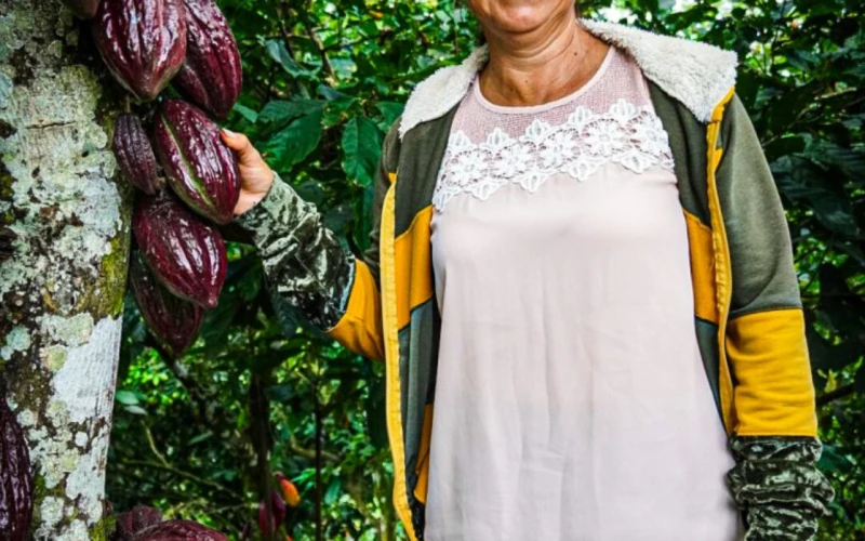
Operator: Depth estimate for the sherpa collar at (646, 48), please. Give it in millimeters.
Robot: 1955 mm
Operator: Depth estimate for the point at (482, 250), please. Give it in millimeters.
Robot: 1949 mm
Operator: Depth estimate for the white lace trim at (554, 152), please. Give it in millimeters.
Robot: 1936 mm
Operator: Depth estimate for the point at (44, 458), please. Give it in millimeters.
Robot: 1428 mm
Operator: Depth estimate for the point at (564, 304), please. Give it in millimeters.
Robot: 1913 mm
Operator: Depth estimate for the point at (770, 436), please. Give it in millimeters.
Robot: 1860 mm
